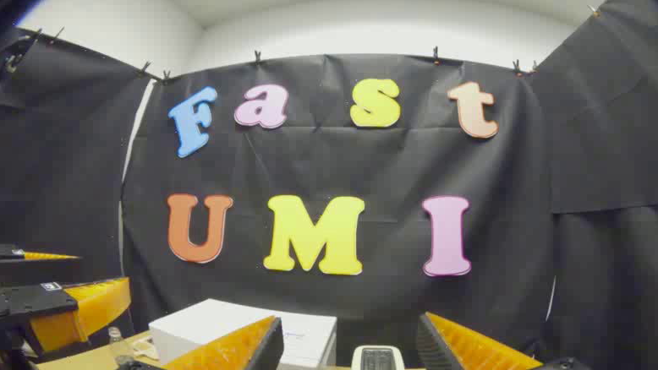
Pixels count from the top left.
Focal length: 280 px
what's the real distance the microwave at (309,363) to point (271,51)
1.435 m.
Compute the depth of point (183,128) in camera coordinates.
1.098 m.
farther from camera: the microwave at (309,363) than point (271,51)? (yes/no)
No.
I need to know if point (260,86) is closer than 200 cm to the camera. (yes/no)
Yes.
